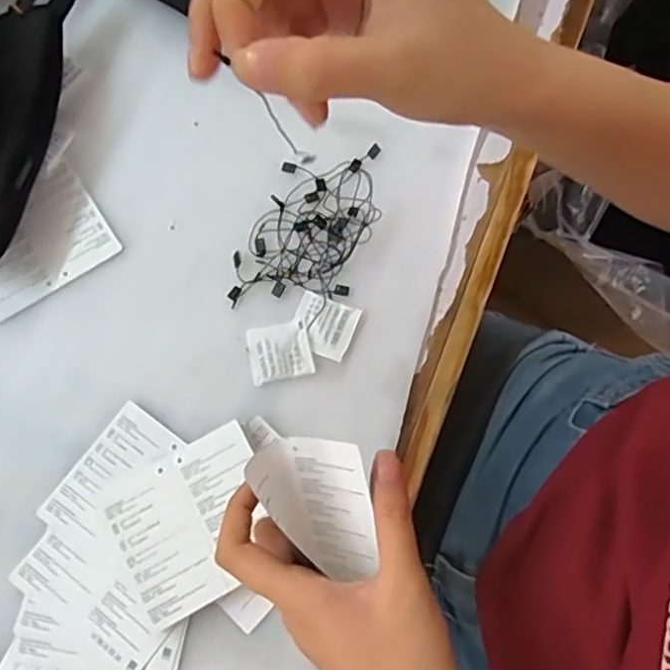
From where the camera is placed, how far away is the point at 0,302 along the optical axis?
43.0cm

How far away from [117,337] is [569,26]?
16.69 inches

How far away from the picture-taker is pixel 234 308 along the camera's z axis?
43.0 centimetres

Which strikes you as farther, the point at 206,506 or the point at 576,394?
the point at 576,394

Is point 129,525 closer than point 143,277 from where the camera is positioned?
Yes

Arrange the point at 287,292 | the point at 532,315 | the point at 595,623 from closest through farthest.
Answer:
the point at 595,623 → the point at 287,292 → the point at 532,315

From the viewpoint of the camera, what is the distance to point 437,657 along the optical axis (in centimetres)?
26.5

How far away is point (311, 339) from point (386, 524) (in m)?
0.17

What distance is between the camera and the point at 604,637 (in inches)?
11.56

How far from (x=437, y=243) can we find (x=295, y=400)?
0.504 ft

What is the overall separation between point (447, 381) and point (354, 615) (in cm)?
19.3

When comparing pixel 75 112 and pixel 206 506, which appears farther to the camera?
pixel 75 112

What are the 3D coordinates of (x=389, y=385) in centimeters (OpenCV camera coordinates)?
(3.7, 3.4, 41.8)

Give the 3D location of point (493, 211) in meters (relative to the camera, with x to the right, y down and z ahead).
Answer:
(0.118, -0.092, 0.455)

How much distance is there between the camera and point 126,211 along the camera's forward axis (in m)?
0.45

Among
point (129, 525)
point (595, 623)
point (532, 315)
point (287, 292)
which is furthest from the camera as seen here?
point (532, 315)

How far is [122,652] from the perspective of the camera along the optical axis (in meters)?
0.38

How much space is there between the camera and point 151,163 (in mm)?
456

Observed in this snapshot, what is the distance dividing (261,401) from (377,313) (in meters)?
0.10

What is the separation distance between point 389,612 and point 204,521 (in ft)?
0.50

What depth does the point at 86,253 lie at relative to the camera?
437 mm

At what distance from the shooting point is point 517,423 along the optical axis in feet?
1.44

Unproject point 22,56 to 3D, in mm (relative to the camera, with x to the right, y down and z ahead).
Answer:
(-221, -197, 428)
